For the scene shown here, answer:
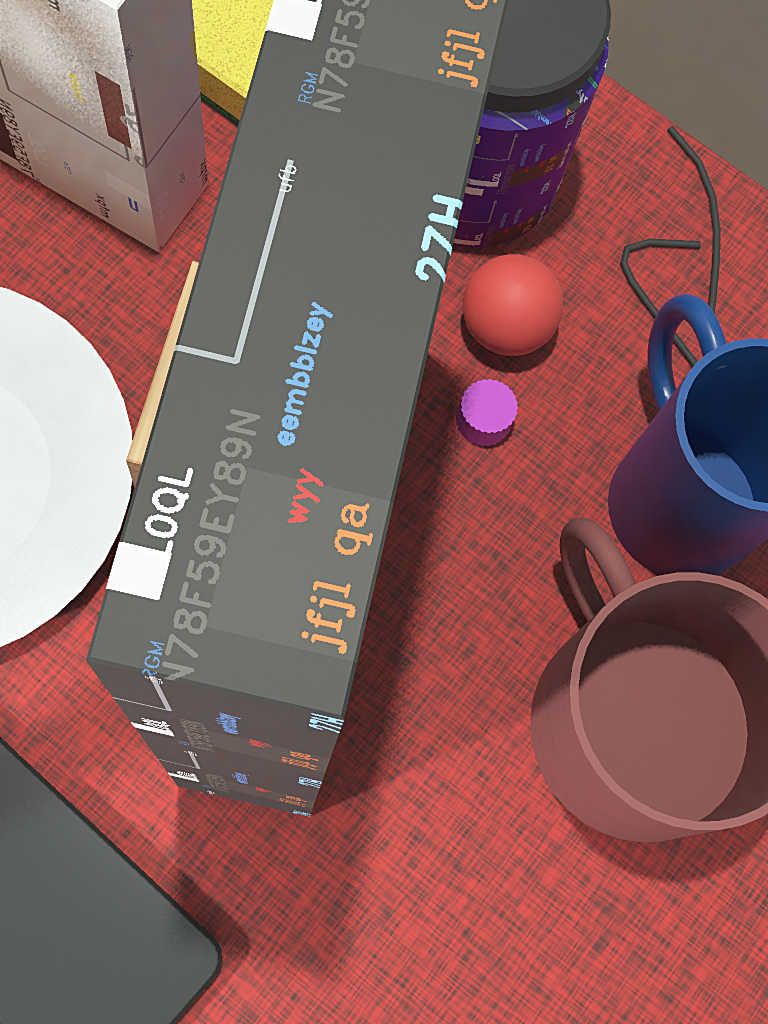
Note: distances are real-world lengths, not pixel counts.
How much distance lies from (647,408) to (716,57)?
56.7cm

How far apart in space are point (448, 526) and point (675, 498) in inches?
4.28

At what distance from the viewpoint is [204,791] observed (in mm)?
556

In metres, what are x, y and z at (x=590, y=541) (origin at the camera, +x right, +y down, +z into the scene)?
(0.077, 0.011, 0.533)

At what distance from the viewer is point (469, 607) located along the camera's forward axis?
0.592 meters

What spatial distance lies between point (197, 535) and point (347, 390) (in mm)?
45

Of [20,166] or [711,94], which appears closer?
[20,166]

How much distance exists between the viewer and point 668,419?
0.517m

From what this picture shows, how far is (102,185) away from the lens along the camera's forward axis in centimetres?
59.3

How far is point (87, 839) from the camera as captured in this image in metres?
0.547

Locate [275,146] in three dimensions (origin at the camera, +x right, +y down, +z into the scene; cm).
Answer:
(-2.4, -8.2, 32.1)

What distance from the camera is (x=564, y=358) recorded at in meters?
0.626

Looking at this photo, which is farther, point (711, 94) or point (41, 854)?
point (711, 94)

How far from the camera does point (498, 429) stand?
0.595 meters

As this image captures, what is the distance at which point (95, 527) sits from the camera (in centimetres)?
57.2

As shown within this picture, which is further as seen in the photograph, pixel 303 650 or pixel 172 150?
pixel 172 150

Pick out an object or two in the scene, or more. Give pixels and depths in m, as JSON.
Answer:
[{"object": "ball", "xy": [512, 305], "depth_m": 0.586}]
